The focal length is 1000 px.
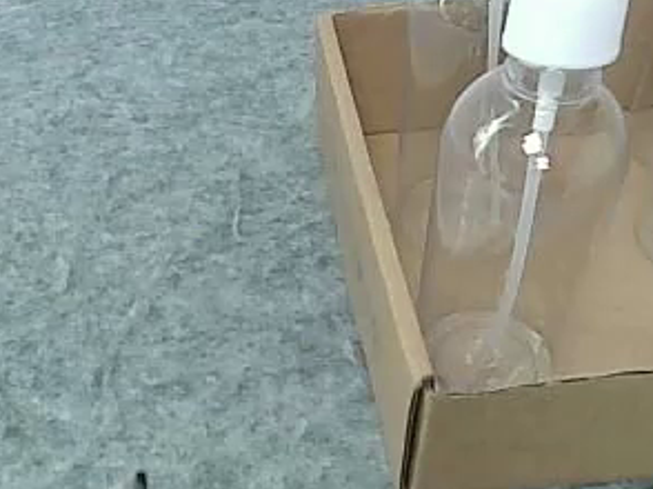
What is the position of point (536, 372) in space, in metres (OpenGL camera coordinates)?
(0.055, -0.034, -0.267)

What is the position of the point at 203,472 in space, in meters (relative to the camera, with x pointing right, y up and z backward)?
(-0.031, -0.057, -0.248)

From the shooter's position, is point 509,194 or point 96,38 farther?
point 96,38

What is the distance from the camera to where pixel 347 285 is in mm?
290

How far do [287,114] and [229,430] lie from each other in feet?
0.43

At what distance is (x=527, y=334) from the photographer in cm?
26.4

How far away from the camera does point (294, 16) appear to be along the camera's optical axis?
0.39m

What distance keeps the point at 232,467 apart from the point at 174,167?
12.0cm

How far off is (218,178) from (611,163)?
0.445 feet

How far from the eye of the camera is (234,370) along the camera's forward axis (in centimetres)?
27.0

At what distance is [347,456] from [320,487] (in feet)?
0.04

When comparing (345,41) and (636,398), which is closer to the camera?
(636,398)

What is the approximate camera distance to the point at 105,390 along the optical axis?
266 mm

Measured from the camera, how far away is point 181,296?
290 mm

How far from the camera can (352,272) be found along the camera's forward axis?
0.28m

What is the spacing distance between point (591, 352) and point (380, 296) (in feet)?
0.26

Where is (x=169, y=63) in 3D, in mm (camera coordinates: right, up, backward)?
(-58, 66, -373)

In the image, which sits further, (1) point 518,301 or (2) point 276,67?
(2) point 276,67

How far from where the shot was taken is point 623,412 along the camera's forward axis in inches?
9.02

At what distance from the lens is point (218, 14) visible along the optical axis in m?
0.39

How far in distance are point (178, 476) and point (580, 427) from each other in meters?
0.10
